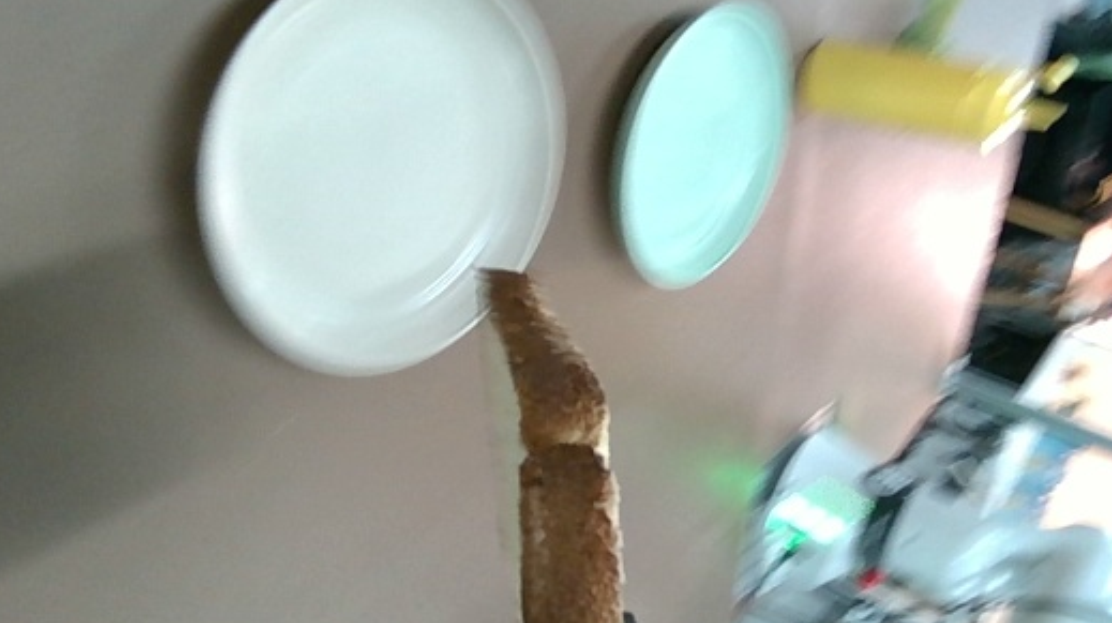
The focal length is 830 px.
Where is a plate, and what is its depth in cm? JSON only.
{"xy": [386, 123], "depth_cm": 40.0}
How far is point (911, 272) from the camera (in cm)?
121.7
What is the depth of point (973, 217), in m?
1.396
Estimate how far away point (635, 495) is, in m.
0.753
